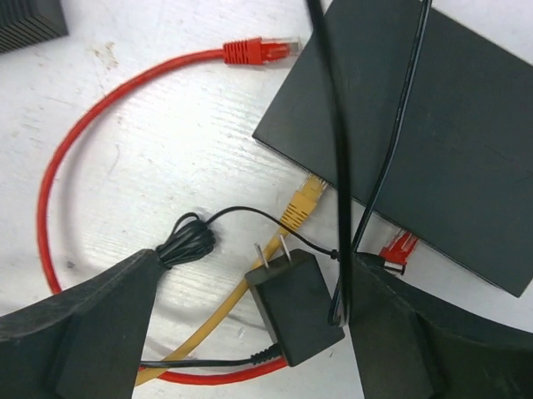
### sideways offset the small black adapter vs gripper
Right 1.8 centimetres

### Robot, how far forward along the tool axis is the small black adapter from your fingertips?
Approximately 1.3 centimetres

